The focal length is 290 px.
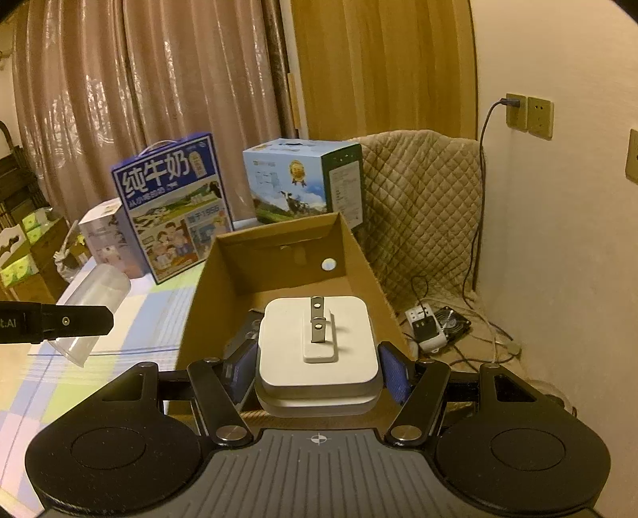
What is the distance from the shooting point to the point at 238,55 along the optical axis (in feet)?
3.869

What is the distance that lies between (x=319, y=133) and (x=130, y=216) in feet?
1.639

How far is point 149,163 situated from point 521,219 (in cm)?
88.1

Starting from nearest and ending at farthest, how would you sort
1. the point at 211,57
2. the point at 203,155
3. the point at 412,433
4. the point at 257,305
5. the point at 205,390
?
1. the point at 412,433
2. the point at 205,390
3. the point at 257,305
4. the point at 203,155
5. the point at 211,57

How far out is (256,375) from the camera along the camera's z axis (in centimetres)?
11.9

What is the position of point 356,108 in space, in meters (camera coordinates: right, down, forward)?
(0.099, -0.431, 0.682)

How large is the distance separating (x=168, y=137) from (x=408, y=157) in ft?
4.320

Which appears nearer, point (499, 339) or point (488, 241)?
point (499, 339)

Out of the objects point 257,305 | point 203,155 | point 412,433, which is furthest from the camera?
point 203,155

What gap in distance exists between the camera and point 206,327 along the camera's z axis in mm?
355

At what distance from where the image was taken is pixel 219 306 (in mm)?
428

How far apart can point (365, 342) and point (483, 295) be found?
3.049ft

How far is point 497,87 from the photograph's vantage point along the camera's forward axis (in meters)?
0.567

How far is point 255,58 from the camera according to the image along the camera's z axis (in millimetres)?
1165

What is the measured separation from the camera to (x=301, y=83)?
0.633m

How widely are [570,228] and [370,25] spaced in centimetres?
67.7

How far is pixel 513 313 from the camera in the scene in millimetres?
729

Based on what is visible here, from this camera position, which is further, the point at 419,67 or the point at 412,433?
the point at 419,67

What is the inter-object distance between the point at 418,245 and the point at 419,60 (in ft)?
1.755

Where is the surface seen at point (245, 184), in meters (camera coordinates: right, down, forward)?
(-0.396, -0.500, 1.547)

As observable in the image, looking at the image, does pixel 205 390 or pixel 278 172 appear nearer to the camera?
pixel 205 390

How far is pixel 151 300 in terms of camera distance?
1.863ft

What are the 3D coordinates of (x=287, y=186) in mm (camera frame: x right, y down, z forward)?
(-67, -197, 634)
